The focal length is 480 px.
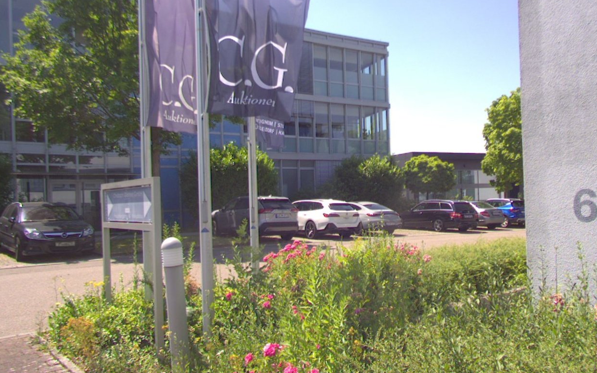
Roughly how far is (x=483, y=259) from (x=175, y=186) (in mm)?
19598

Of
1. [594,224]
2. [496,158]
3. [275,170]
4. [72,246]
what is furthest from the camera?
[496,158]

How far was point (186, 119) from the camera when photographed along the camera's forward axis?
6365mm

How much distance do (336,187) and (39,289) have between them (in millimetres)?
19664

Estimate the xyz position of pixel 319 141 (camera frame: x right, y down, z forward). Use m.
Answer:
(1.39, -2.76, 30.65)

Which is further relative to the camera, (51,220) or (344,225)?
(344,225)

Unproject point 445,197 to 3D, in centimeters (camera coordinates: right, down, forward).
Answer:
(983, 69, 3140)

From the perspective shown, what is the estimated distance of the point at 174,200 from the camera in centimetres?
2590

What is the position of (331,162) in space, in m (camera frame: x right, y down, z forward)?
(2.16, -1.47, 30.61)

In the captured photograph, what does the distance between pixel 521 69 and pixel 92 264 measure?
10733 mm

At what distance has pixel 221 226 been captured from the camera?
19050mm

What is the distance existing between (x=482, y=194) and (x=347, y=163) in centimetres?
3968

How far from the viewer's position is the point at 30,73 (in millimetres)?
15542

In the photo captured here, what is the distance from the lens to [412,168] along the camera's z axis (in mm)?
34986

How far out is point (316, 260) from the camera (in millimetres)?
6719

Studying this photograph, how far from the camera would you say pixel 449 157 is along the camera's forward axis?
154 feet

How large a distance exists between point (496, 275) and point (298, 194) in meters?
20.9

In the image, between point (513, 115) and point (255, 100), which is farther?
point (513, 115)

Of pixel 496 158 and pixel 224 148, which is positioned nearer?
pixel 224 148

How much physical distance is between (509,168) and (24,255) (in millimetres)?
24513

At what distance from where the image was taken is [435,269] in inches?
329

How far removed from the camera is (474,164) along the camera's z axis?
49.4 m

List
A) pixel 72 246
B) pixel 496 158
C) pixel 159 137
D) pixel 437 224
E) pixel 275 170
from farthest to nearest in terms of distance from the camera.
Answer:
pixel 496 158
pixel 275 170
pixel 437 224
pixel 159 137
pixel 72 246
